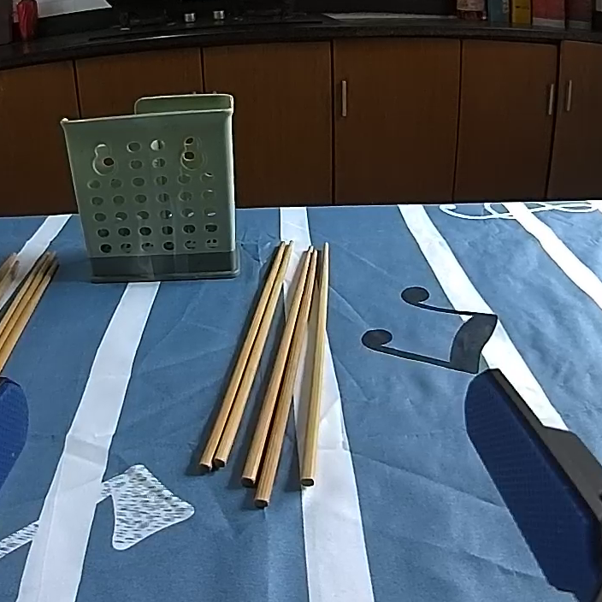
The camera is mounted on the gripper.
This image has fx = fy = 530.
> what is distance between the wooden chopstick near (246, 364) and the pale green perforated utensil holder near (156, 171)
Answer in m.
Roughly 0.170 m.
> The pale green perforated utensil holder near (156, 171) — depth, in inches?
Approximately 16.3 in.
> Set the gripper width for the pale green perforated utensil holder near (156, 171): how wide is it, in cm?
I'd put it at 13.1 cm.
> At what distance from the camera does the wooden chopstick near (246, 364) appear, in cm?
Somewhere near 33.9 cm.
